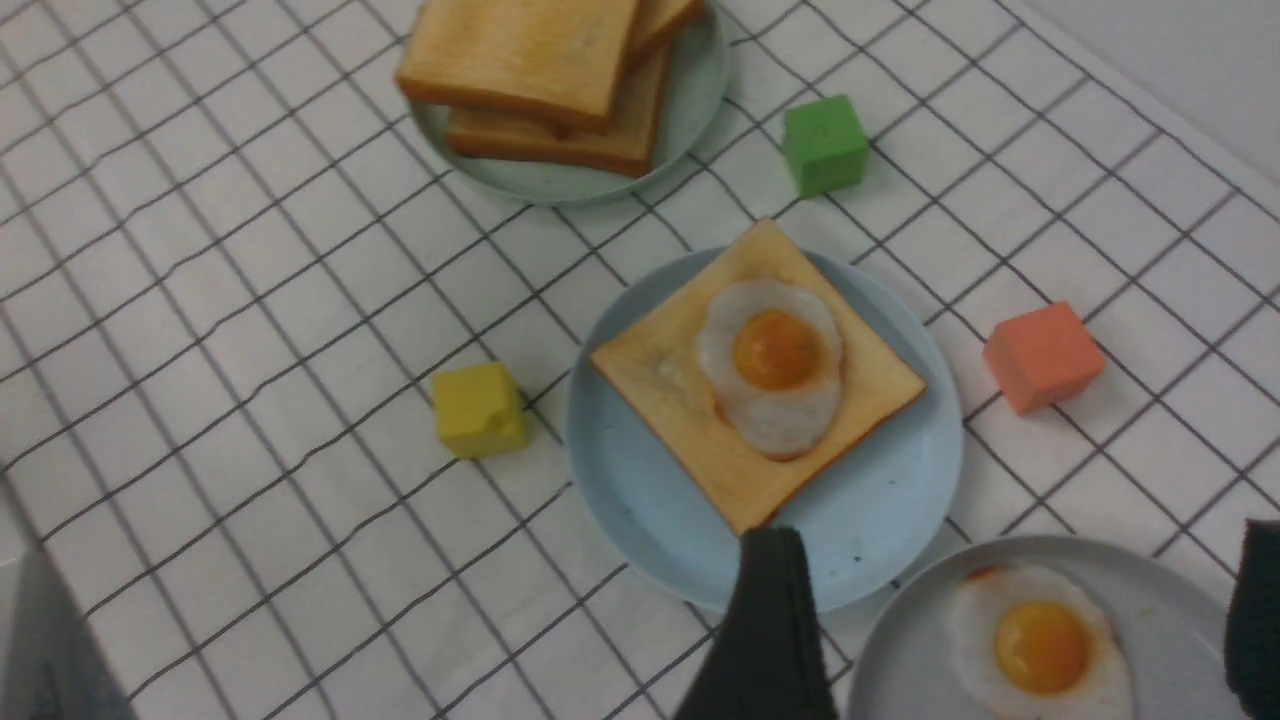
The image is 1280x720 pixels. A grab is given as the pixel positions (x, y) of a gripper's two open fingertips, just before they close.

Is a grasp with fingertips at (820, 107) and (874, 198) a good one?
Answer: Yes

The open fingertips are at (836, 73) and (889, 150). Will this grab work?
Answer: No

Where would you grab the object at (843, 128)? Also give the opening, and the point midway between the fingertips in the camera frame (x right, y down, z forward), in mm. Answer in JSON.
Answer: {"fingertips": [[769, 174], [871, 144]], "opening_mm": 58, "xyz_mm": [88, -118, 494]}

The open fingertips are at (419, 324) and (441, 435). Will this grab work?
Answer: No

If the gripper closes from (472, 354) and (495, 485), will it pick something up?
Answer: Yes

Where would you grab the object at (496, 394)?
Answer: [[428, 428], [544, 406]]

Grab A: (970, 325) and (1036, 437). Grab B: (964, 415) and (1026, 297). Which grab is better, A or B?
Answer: A

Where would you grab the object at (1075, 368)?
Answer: [[988, 298], [1090, 443]]

